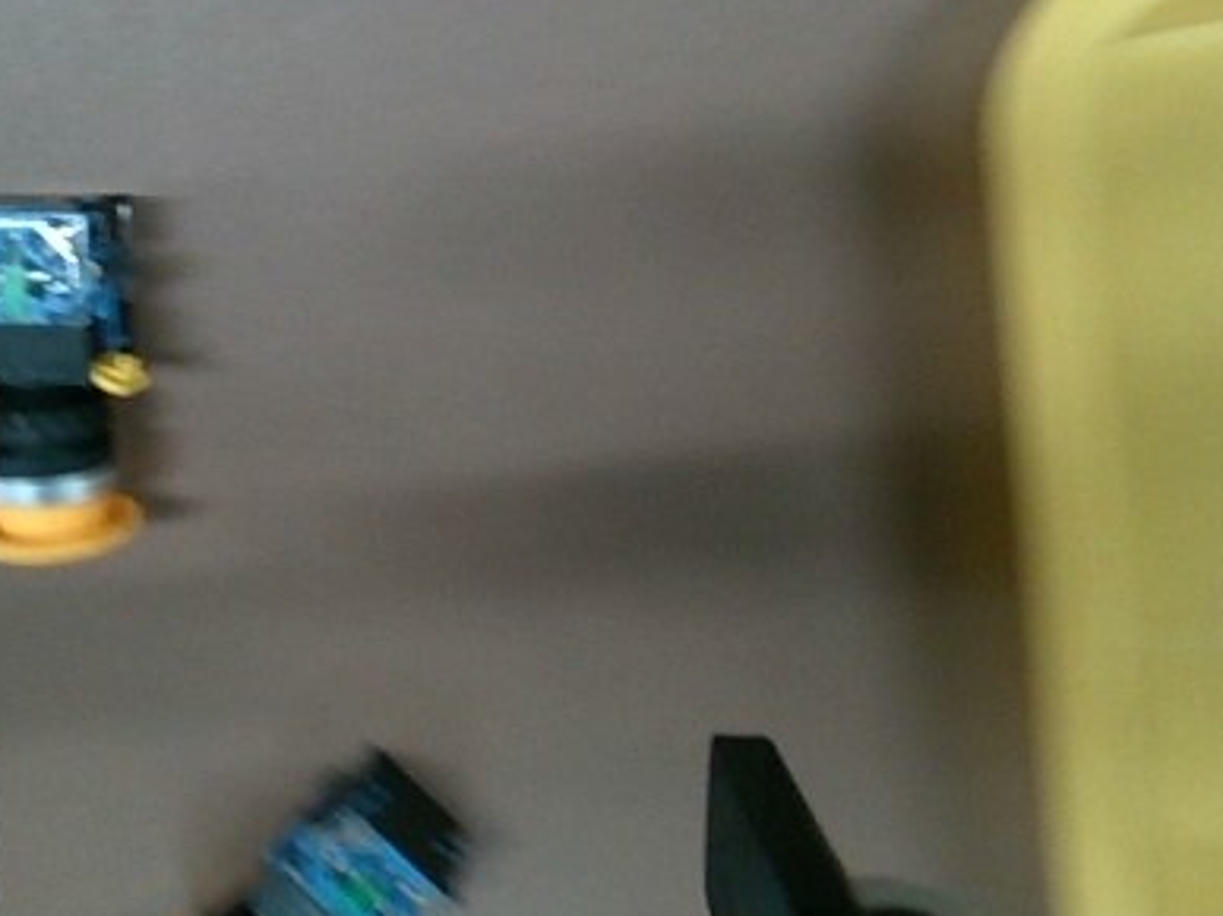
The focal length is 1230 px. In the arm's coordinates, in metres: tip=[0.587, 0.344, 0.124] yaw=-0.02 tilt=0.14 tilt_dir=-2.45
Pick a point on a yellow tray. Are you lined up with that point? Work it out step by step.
Yellow tray: at (1218, 102)
Going straight down, the gripper lands at: (449, 466)
Gap right in the image ≈ 0.160 m
Gap up in the image ≈ 0.082 m
Image right, in the arm's axes = (cos(yaw), sin(yaw)) = (cos(-0.02), sin(-0.02)) = (1.000, -0.020)
Image up, in the arm's axes = (-sin(yaw), cos(yaw)) = (0.020, 1.000)
Move = gap right × image right + gap up × image up = 0.160 × (1.000, -0.020) + 0.082 × (0.020, 1.000) = (0.162, 0.079) m
Target = tip + move = (0.587, 0.344) + (0.162, 0.079) = (0.749, 0.423) m
Distance to move = √(0.162² + 0.079²) = 0.180 m
Lined up (within 0.02 m)? 0.180 ≥ 0.02, so no
